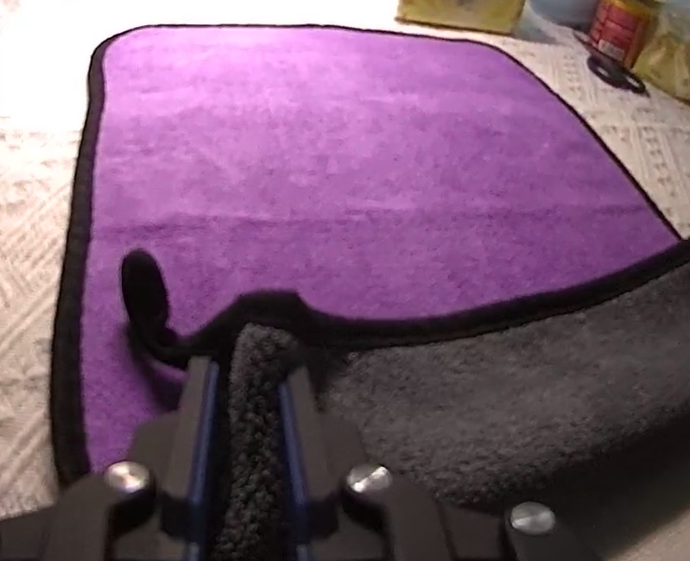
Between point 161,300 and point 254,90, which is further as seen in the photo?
point 254,90

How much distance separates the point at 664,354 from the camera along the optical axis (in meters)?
0.166

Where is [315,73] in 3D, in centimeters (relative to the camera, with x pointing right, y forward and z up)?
(-1.4, 28.4, 11.7)

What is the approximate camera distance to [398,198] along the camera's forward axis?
0.221 m

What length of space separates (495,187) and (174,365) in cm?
16.9

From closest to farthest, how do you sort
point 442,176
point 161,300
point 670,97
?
point 161,300
point 442,176
point 670,97

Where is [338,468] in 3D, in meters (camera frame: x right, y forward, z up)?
(0.000, 0.086, -0.032)

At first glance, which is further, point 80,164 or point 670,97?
point 670,97

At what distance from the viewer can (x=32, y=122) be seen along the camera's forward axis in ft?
0.698

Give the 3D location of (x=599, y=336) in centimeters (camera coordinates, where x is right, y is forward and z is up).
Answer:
(9.1, 17.2, -2.0)

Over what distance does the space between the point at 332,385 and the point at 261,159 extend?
117mm

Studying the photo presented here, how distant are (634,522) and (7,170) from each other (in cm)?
27.6

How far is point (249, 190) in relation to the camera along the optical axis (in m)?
0.205

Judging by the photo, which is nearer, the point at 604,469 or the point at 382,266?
the point at 604,469

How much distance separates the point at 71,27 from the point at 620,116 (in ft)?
1.315

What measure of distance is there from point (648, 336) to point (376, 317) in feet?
0.342

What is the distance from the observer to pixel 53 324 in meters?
0.146

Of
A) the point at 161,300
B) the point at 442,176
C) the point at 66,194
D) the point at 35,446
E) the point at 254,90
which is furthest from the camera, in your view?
the point at 254,90

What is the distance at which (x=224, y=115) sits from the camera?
9.29 inches

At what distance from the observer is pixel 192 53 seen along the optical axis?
27.8cm

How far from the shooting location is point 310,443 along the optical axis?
90mm

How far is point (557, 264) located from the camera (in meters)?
0.215

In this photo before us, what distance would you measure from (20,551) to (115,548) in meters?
0.015
